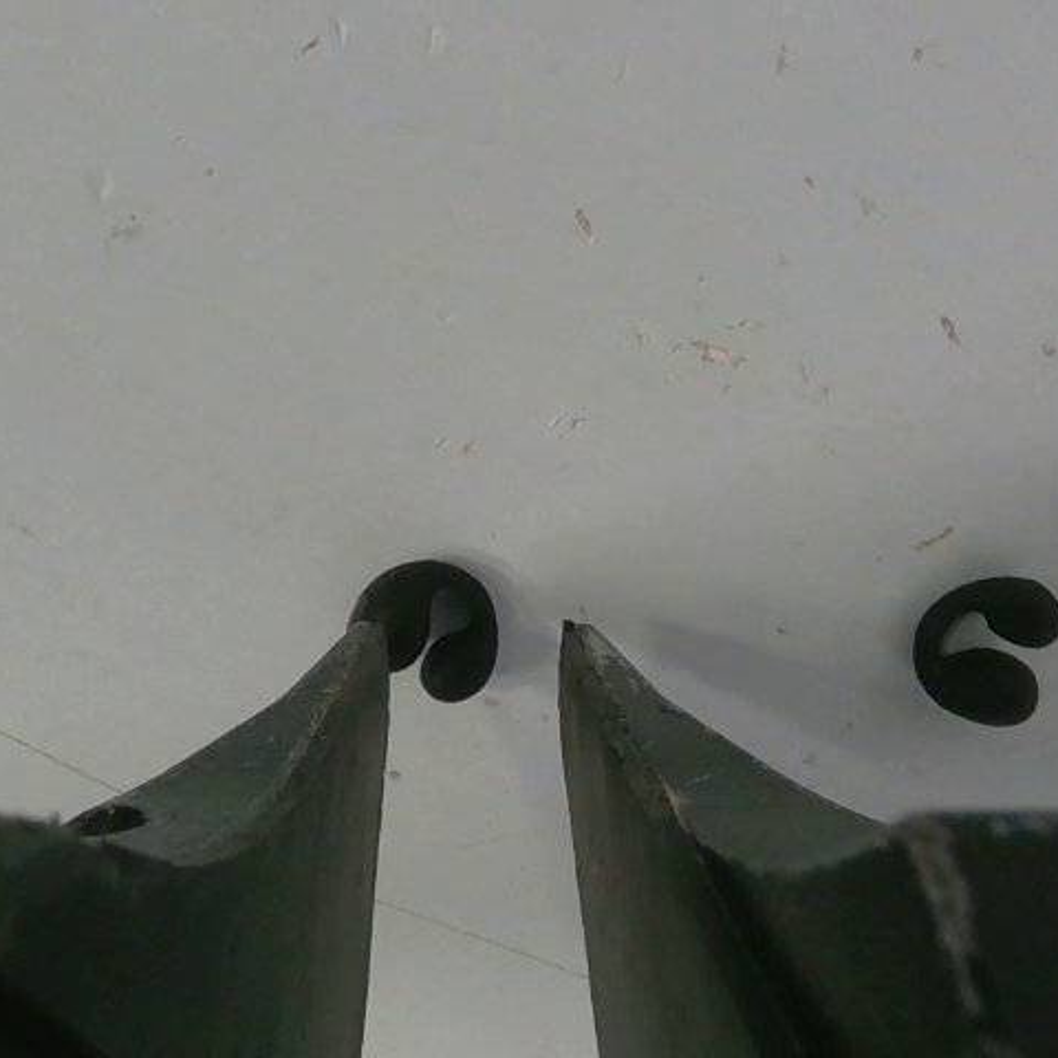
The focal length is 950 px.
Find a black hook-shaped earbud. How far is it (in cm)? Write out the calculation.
Position in the image: (977, 682)
Edges: (960, 714), (1007, 579)
Apparent size = √((1007 - 960)² + (714 - 579)²) = 143 px
Physical size ≈ 2.6 cm
Depth = focal length × physical size / apparent size = 950 × 2.6 / 143 = 17.3 cm
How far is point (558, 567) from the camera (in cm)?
16.7
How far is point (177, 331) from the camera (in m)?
0.149
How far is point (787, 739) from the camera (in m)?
0.183
